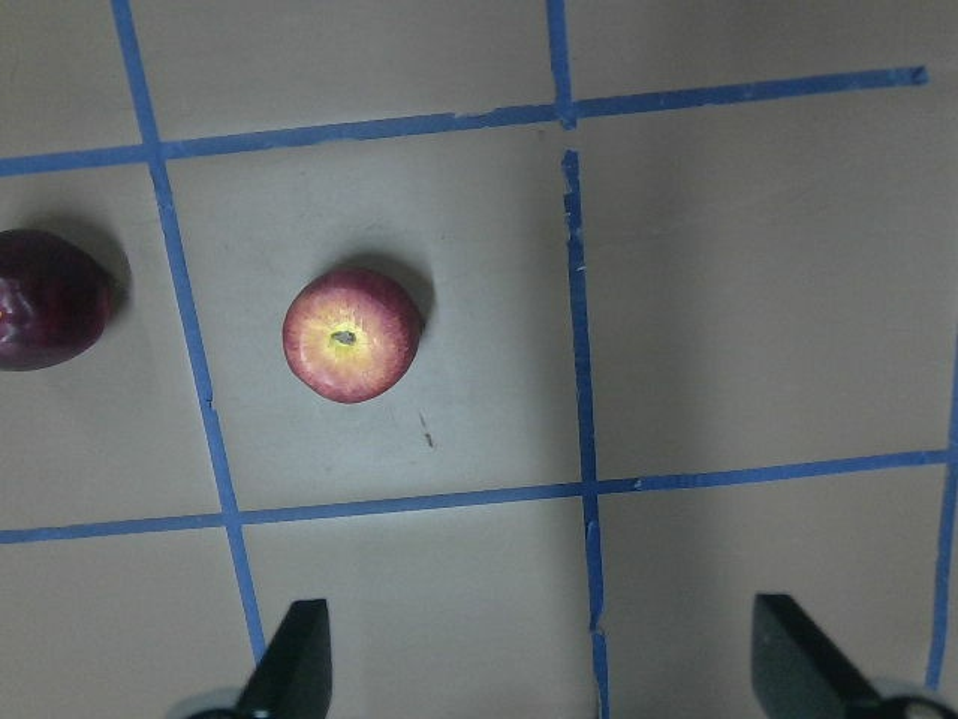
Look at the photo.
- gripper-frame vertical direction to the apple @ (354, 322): Up.
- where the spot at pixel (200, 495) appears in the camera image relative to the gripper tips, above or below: Above.
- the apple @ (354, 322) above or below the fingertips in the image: Above.
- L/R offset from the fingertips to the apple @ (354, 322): 8.3 cm left.
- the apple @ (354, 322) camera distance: 36.8 cm.
